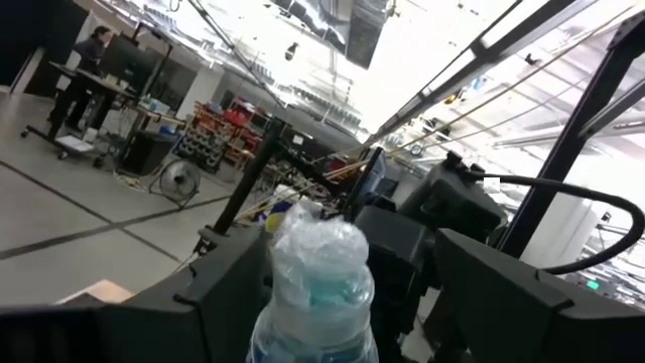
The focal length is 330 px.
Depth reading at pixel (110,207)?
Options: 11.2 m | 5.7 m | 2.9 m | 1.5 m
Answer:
2.9 m
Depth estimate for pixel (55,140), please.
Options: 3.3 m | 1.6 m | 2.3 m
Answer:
3.3 m
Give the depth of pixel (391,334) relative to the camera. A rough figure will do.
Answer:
0.2 m
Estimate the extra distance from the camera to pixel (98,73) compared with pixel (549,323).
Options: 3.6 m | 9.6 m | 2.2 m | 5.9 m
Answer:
3.6 m
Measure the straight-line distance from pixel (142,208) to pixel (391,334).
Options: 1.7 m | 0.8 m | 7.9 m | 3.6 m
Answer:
3.6 m
